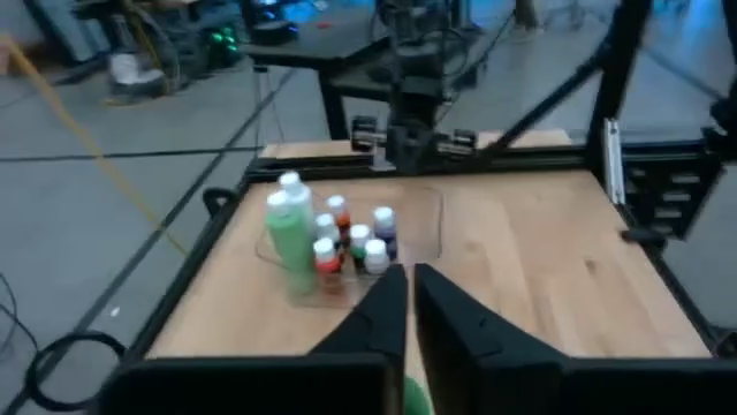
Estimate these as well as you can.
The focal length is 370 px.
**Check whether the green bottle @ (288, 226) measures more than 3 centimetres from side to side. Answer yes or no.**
Yes

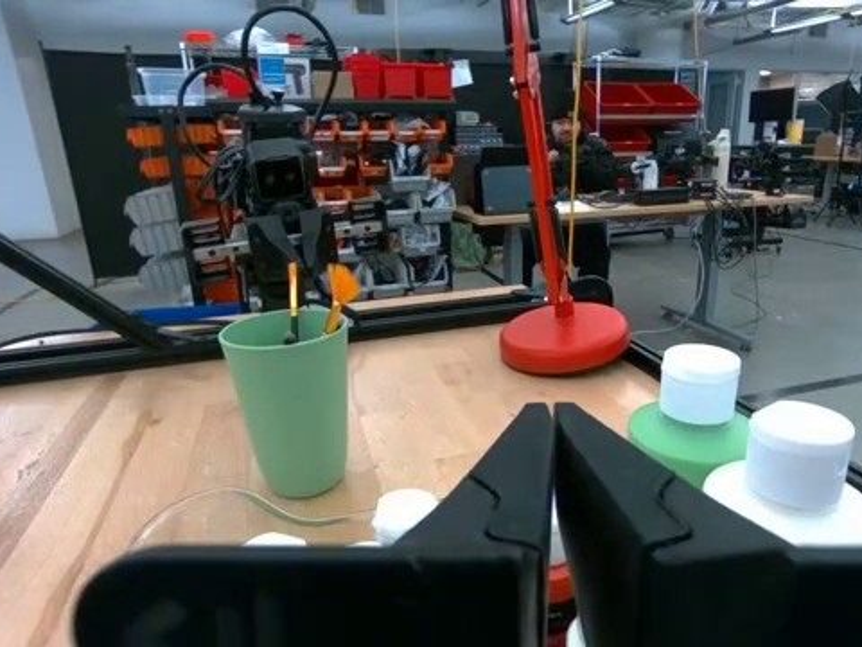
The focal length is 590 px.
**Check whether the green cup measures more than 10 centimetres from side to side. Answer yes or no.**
No

